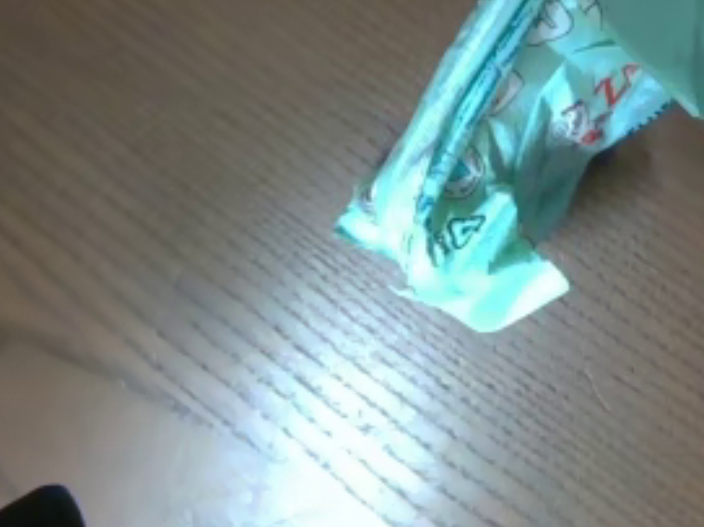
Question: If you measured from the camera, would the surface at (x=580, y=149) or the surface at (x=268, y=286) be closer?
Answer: surface at (x=580, y=149)

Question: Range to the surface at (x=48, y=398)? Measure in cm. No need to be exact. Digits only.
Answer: 28

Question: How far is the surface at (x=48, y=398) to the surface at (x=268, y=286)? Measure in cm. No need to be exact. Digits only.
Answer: 9

